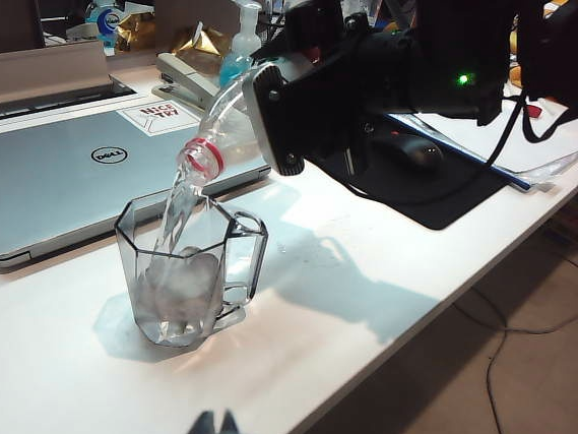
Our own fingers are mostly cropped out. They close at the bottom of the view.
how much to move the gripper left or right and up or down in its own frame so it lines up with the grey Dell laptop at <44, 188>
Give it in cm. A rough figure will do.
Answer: left by 22 cm; down by 10 cm
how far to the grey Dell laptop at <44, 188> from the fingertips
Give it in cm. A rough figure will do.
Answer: approximately 44 cm
